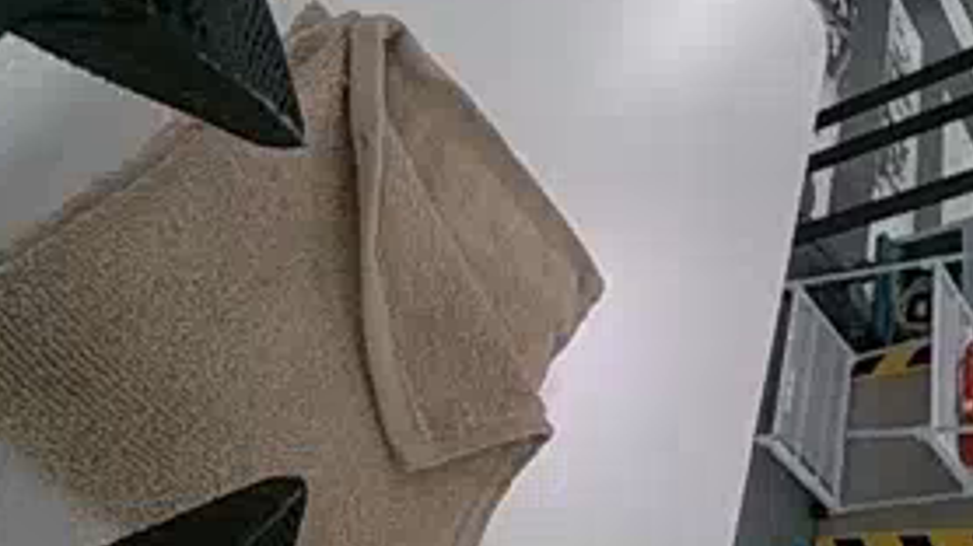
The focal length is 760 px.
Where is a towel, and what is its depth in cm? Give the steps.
Location: (278, 313)
Opposite edges: (117, 176), (524, 461)
Size in pixels = √((524 - 117)² + (461 - 176)²) = 497 px
Actual size ≈ 18.2 cm
Distance from the camera = focal length · actual size / size in pixels = 760 · 18.2 / 497 = 27.8 cm
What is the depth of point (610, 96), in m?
0.490
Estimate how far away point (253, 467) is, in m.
0.252
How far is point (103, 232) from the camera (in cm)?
23.2
